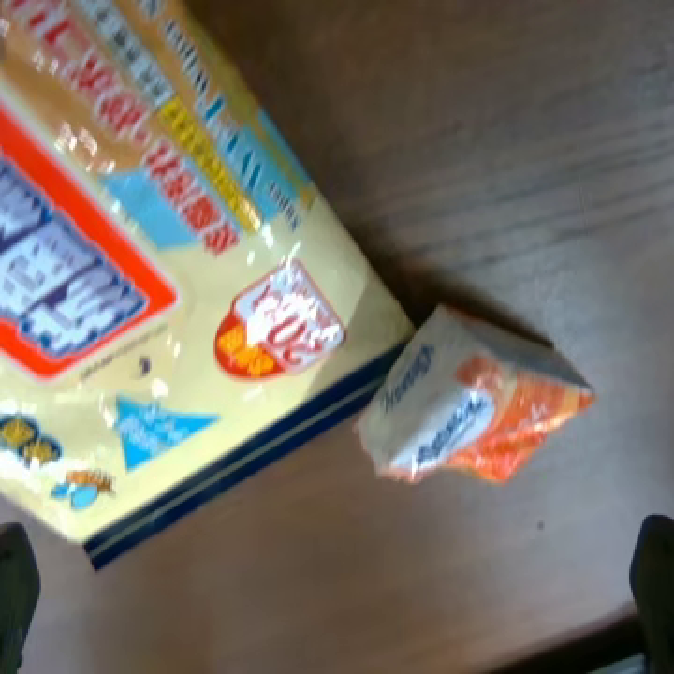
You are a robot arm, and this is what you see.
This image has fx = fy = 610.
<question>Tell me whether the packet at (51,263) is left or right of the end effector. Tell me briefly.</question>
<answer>Compared with the jaws, the packet at (51,263) is off to the left.</answer>
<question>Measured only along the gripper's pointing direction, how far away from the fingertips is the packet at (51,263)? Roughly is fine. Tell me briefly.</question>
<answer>For the fingertips to be even with the packet at (51,263), the arm must advance 6cm.</answer>
